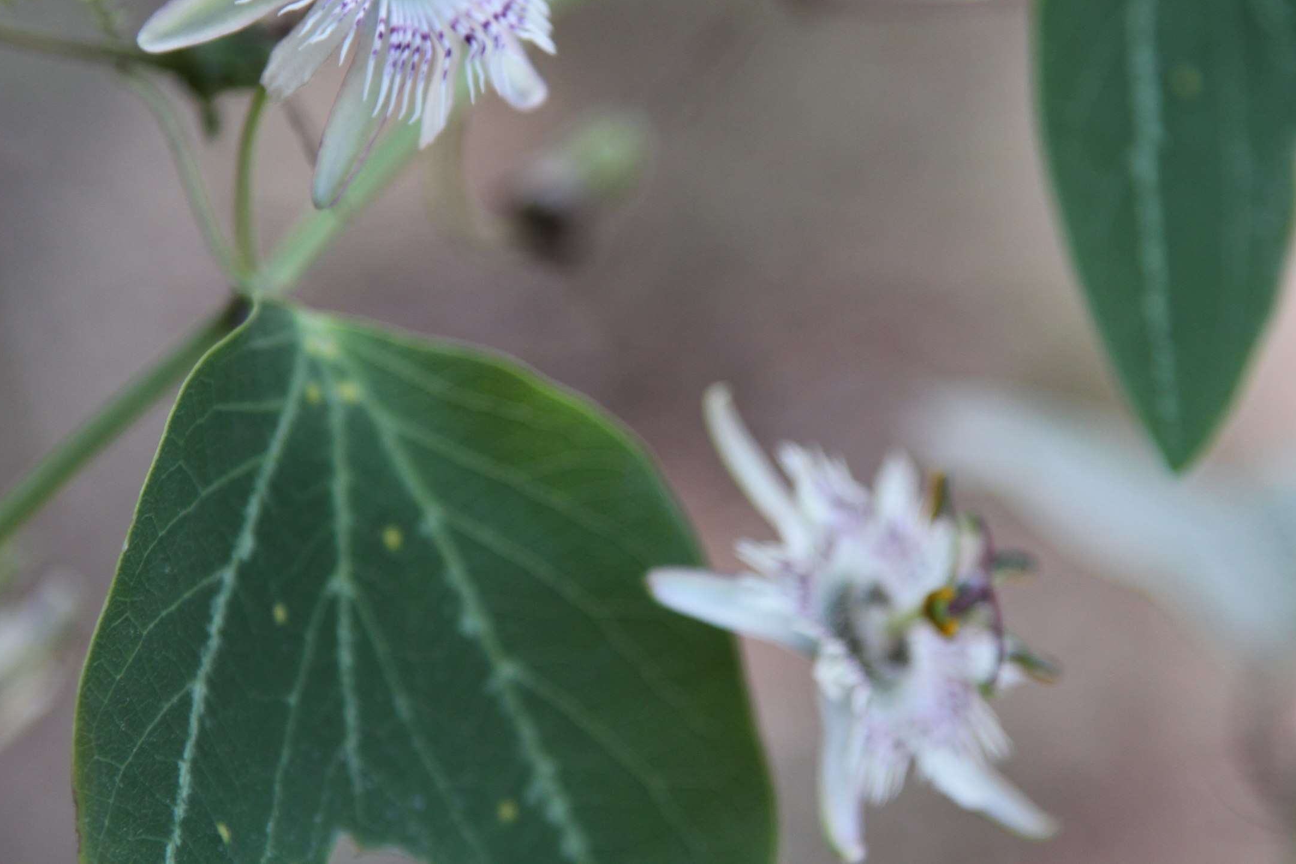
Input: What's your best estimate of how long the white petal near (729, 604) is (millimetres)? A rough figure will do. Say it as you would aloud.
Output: thirteen millimetres
